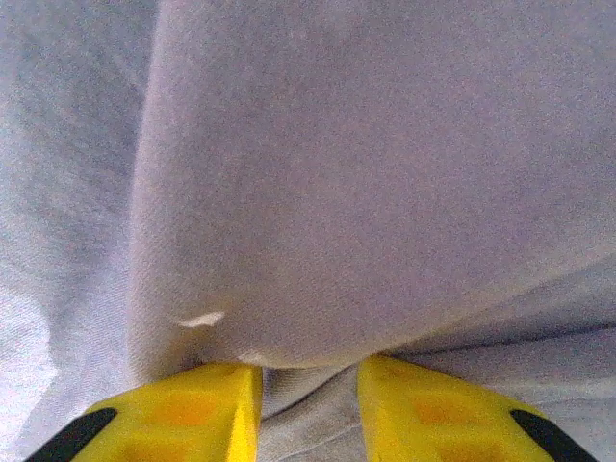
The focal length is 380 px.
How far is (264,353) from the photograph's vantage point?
83mm

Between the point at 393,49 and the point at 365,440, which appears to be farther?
the point at 365,440

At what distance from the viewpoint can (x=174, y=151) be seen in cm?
7.2

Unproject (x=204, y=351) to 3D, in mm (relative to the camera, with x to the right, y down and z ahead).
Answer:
(-25, 28, 86)

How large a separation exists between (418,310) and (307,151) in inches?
1.51

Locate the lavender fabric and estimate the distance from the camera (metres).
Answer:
(337,172), 0.072 metres

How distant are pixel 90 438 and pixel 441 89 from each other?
0.08 meters

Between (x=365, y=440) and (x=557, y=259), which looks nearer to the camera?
(x=557, y=259)

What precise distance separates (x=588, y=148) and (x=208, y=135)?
65mm

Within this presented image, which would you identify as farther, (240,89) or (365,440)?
(365,440)

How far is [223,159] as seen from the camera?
7.2cm

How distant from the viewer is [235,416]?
0.06m

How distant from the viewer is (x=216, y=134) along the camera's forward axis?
70 millimetres

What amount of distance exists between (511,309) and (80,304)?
4.16 inches

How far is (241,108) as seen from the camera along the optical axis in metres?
0.07

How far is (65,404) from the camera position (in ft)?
0.38

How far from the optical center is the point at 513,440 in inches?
2.18

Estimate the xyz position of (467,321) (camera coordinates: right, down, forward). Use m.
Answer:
(0.033, 0.020, 0.079)
